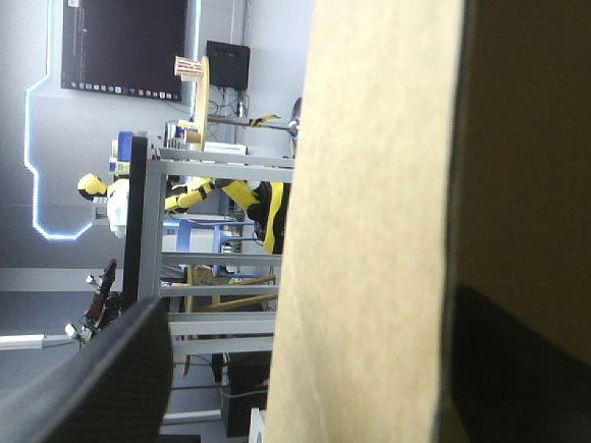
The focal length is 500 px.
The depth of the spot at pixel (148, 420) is 0.1 metres.
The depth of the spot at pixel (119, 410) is 0.1 metres.
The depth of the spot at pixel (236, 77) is 6.9 metres.
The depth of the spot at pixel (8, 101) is 6.1 metres.
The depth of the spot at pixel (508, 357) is 0.1 metres.
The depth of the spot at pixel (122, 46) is 6.4 metres.
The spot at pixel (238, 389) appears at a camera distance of 3.7 metres.
